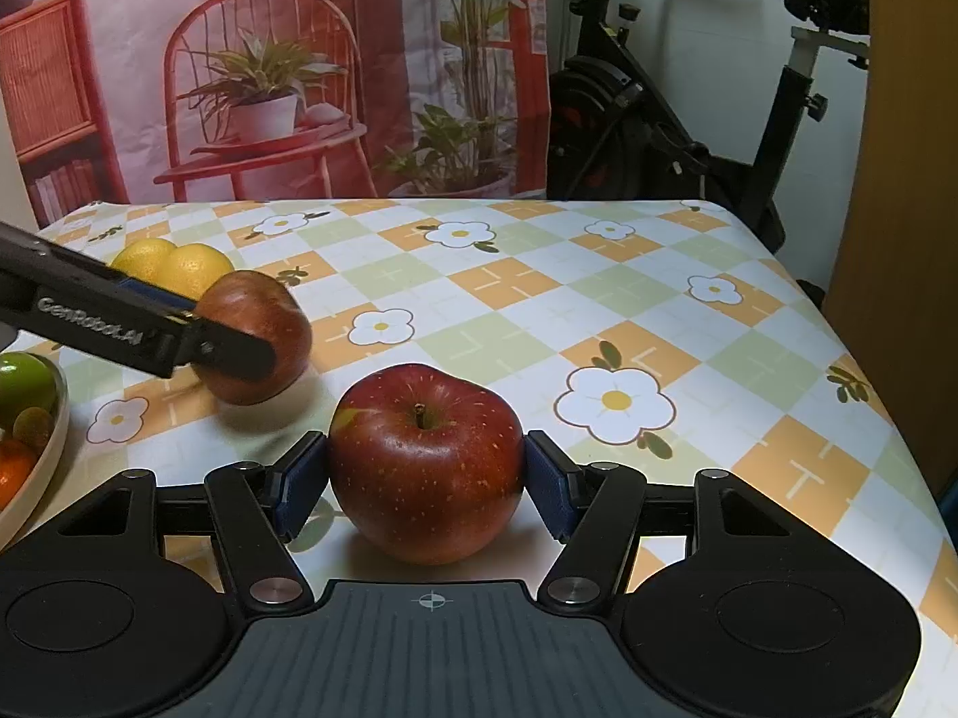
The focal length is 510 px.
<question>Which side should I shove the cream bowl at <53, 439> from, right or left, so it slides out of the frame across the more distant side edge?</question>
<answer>left</answer>
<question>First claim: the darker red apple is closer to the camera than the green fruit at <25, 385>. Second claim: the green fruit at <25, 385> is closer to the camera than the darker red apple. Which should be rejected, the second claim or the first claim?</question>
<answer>the second claim</answer>
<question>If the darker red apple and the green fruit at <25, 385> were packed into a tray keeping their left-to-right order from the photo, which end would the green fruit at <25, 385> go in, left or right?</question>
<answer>left</answer>
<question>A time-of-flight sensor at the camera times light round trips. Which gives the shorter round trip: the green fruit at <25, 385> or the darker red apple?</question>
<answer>the darker red apple</answer>
